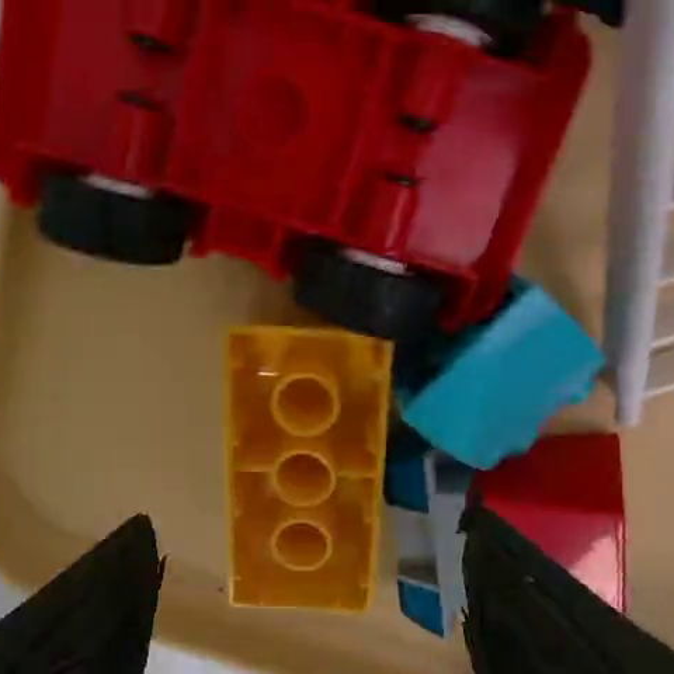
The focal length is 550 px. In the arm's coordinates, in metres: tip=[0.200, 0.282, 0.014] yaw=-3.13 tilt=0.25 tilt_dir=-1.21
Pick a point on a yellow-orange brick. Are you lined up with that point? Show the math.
Yellow-orange brick: at (304, 468)
Going straight down, the gripper lands at: (318, 487)
Error right in the image ≈ -0.004 m
Error up in the image ≈ 0.002 m
Image right, in the arm's axes = (cos(yaw), sin(yaw)) = (cos(-3.13), sin(-3.13)) = (-1.000, -0.012)
Image up, in the arm's axes = (-sin(yaw), cos(yaw)) = (0.012, -1.000)
Move = error right * image right + error up * image up = -0.004 * (-1.000, -0.012) + 0.002 * (0.012, -1.000) = (0.004, -0.002) m
New position = tip + move = (0.200, 0.282) + (0.004, -0.002) = (0.204, 0.280) m
Distance to move = sqrt(0.004^2 + (-0.002)^2) = 0.004 m
Lined up (within 0.02 m)? 0.004 < 0.02, so yes
